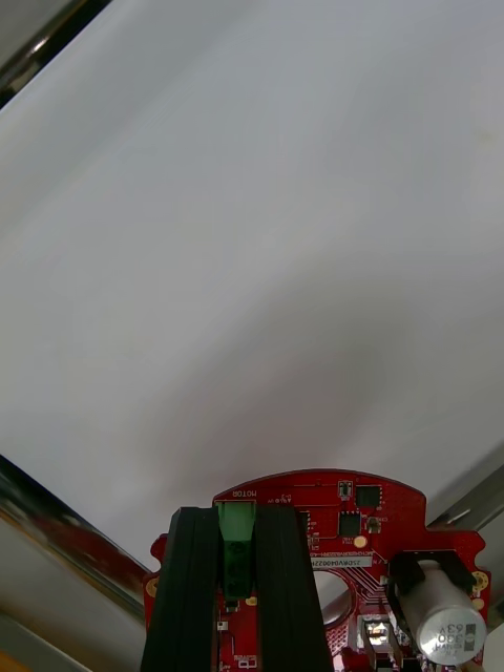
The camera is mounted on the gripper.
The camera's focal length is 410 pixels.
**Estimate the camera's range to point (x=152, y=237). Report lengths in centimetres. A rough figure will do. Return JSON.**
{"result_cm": 13}

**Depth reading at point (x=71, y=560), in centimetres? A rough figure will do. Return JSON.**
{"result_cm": 15}

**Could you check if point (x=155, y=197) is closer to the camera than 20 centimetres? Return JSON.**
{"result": true}

